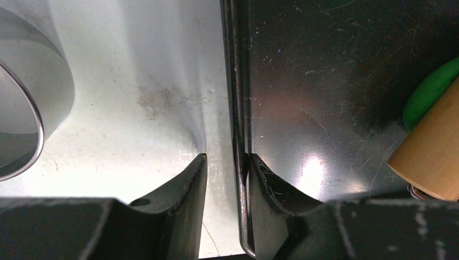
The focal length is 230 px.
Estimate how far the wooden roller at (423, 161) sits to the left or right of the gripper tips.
4.5 in right.
